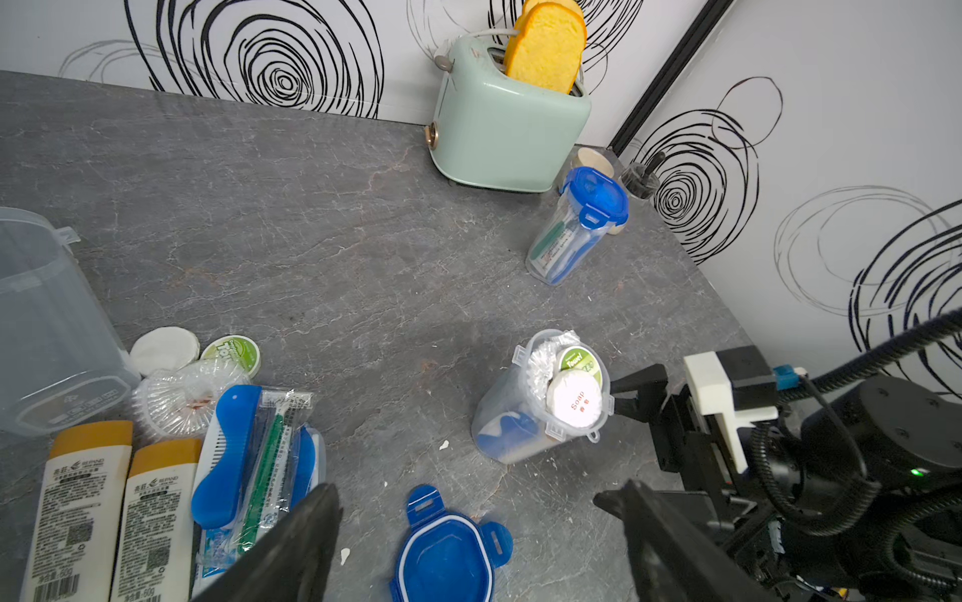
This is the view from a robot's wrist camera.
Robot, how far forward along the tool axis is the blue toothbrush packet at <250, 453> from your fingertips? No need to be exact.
Approximately 12 centimetres
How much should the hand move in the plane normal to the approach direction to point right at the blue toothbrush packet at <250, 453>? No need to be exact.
Left 18 centimetres, down 13 centimetres
